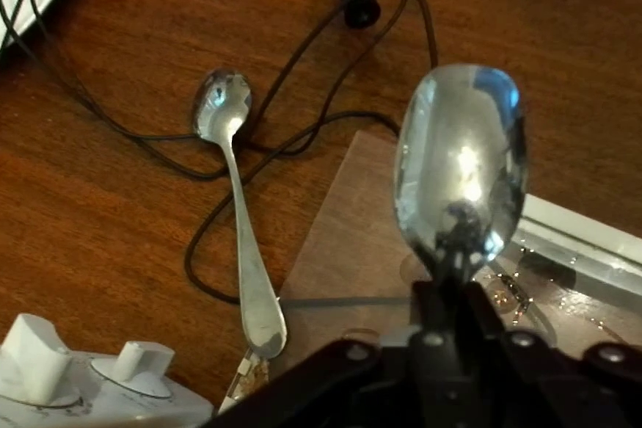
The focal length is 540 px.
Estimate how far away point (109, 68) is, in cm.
37.2
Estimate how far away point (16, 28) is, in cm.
36.3
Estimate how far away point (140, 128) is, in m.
0.359
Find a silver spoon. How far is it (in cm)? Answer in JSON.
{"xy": [461, 165], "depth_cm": 15.2}
